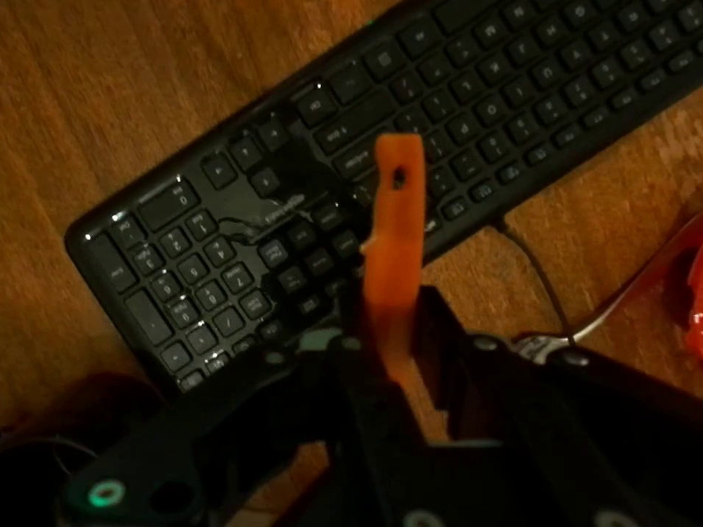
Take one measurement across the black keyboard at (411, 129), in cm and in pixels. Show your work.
Physical span ≈ 13.6 cm
Edges: (351, 37), (477, 230)
Span in the image = √((477 - 351)² + (230 - 37)²) = 230 px
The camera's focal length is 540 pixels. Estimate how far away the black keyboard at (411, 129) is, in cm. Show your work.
Depth = focal length × physical span / span in the image = 540 × 13.6 / 230 = 31.9 cm
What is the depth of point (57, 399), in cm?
32.1
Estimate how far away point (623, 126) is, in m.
0.31
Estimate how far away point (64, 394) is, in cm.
33.1
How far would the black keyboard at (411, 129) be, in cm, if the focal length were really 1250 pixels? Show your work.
Depth = focal length × physical span / span in the image = 1250 × 13.6 / 230 = 73.9 cm
